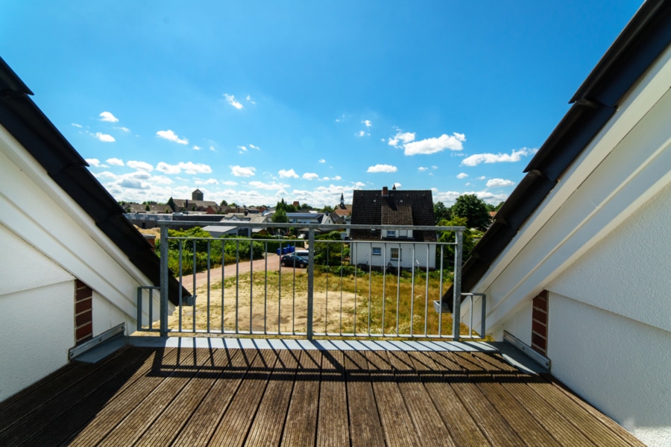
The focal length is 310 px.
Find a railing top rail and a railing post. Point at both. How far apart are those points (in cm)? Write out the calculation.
Railing top rail: at (307, 225), depth: about 268.5 cm
Railing post: at (455, 285), depth: about 262.5 cm
Gap in the image plane: about 136.7 cm
Depth gap = 268.5 - 262.5 = 6.0 cm
Straight-line distance = sqrt(gap in the image plane^2 + depth gap^2) = sqrt(136.7^2 + 6.0^2) = 136.8 cm
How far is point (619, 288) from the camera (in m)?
1.98
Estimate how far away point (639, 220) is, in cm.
191.8
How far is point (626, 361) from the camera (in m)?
1.97
